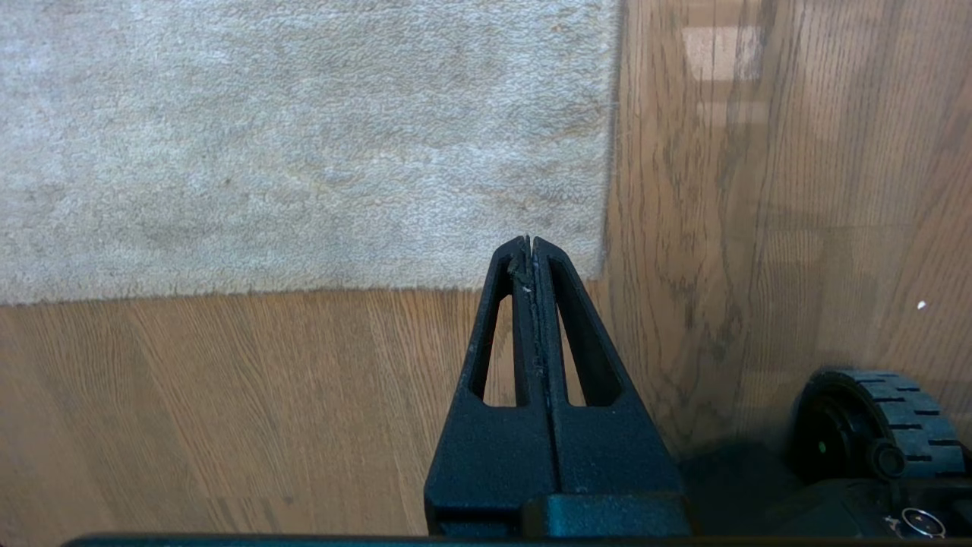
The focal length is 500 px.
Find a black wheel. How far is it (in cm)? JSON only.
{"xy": [872, 428], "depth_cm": 43.4}
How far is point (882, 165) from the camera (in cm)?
42.5
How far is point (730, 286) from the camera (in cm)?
47.8
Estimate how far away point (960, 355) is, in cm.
49.8
